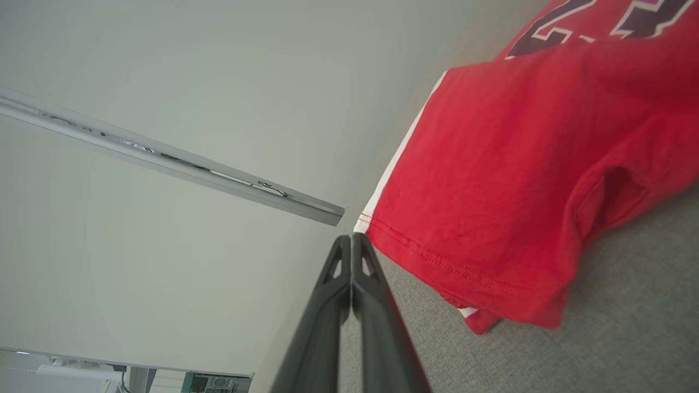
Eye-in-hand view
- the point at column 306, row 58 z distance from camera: 58.1 cm.
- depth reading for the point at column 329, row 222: 83.9 cm.
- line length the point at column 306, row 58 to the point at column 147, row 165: 46.2 cm.
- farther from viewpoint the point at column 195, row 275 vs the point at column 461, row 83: The point at column 195, row 275.
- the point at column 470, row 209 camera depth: 14.7 cm.
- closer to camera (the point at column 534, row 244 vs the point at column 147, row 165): The point at column 534, row 244.
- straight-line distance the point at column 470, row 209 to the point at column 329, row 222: 70.3 cm.
